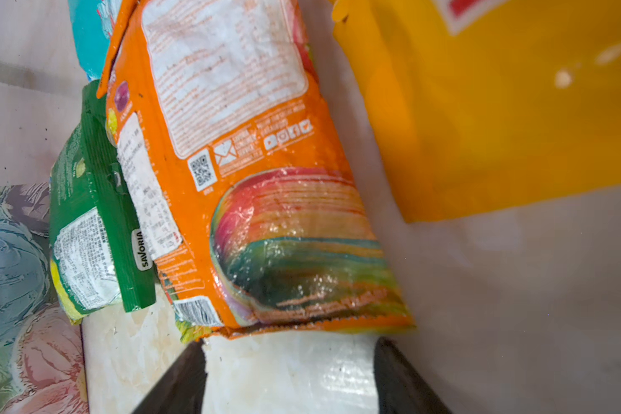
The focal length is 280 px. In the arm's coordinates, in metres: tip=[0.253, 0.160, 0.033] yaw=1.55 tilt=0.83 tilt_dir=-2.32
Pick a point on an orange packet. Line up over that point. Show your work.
Orange packet: pixel (261, 242)
Where the gripper would land: (320, 331)
Gap right in the image ≈ -0.006 m
Gap up in the image ≈ 0.035 m
Image right, in the arm's axes = (cos(yaw), sin(yaw)) = (cos(1.55), sin(1.55)) = (0.021, 1.000)
Image up, in the arm's axes = (-sin(yaw), cos(yaw)) = (-1.000, 0.021)
Move = gap right × image right + gap up × image up = -0.006 × (0.021, 1.000) + 0.035 × (-1.000, 0.021) = (-0.035, -0.005) m
New position = tip + move = (0.253, 0.160) + (-0.035, -0.005) = (0.218, 0.155) m
Length of the move = √((-0.035)² + (-0.005)²) = 0.035 m
Lined up already (within 0.02 m)? 0.035 ≥ 0.02, so no
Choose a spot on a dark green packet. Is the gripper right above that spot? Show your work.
Dark green packet: pixel (102, 266)
Where the gripper would land: (320, 331)
Gap right in the image ≈ -0.133 m
Gap up in the image ≈ 0.012 m
Image right, in the arm's axes = (cos(yaw), sin(yaw)) = (cos(1.55), sin(1.55)) = (0.021, 1.000)
Image up, in the arm's axes = (-sin(yaw), cos(yaw)) = (-1.000, 0.021)
Move = gap right × image right + gap up × image up = -0.133 × (0.021, 1.000) + 0.012 × (-1.000, 0.021) = (-0.015, -0.133) m
New position = tip + move = (0.253, 0.160) + (-0.015, -0.133) = (0.238, 0.027) m
Length of the move = √((-0.015)² + (-0.133)²) = 0.134 m
Lined up (within 0.02 m)? 0.134 ≥ 0.02, so no
